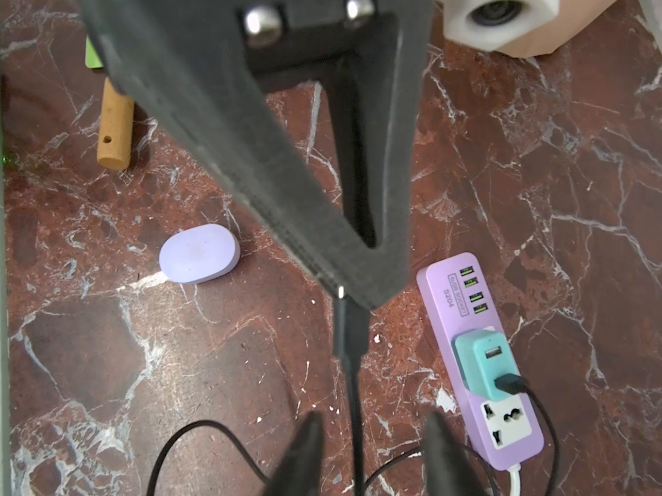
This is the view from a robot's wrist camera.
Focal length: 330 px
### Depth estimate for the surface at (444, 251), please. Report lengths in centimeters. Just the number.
30.5

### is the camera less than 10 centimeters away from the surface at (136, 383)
no

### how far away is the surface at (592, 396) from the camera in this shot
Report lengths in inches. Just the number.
11.0

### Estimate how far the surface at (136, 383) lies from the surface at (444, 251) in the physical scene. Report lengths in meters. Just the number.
0.283

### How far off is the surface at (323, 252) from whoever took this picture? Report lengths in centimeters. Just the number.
7.5

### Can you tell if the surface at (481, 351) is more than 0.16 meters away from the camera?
yes

